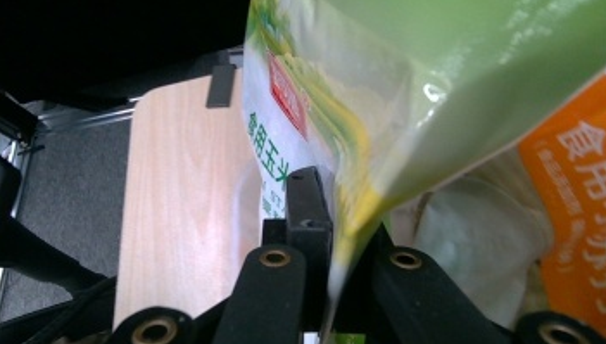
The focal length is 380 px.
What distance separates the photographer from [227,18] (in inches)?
32.66

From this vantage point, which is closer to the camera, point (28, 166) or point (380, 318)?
point (380, 318)

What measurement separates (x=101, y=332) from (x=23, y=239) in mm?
127

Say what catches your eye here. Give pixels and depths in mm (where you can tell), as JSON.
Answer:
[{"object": "green pouch", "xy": [399, 92]}, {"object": "orange-printed pouch", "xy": [598, 177], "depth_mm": 132}]

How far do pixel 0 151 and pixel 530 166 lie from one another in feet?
4.724

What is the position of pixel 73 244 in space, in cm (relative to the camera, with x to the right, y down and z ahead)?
(-63.3, 20.0, 99.5)

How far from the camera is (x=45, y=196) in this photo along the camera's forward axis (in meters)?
1.078

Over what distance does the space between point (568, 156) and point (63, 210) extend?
1.209m

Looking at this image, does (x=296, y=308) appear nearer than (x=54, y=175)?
Yes

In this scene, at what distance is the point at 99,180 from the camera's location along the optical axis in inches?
42.02

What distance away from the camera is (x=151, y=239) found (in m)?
0.278

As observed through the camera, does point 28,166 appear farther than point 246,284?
Yes

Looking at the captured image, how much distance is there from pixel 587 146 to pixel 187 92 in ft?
0.940

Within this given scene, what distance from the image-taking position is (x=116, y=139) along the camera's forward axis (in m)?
1.119

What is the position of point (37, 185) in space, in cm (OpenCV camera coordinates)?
(-81.6, 4.3, 109.9)

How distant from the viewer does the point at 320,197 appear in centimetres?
8.9

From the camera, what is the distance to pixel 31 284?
3.158 feet

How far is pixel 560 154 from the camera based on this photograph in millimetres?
143
